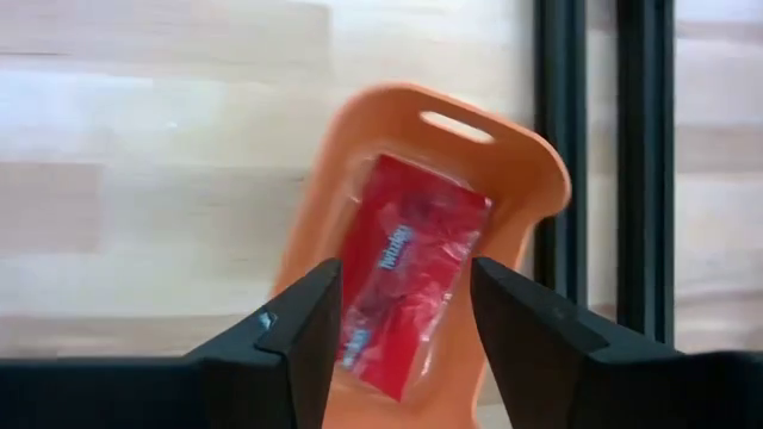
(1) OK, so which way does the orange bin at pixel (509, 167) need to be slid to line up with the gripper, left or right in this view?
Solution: Left.
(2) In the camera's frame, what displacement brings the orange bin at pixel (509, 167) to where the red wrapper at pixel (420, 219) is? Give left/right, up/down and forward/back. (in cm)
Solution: 4.1 centimeters left, 2.5 centimeters down, 0.9 centimeters forward.
